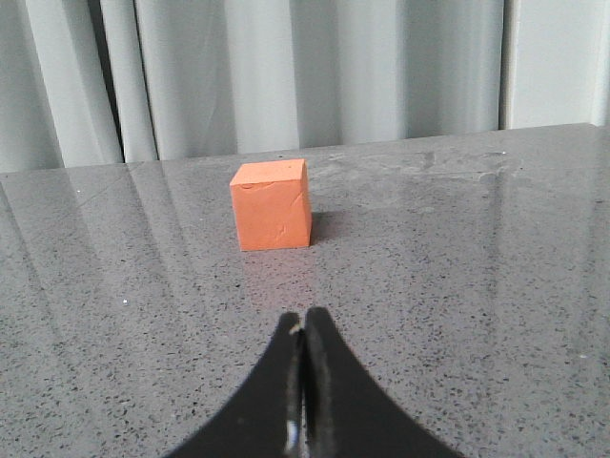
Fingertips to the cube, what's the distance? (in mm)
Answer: about 273 mm
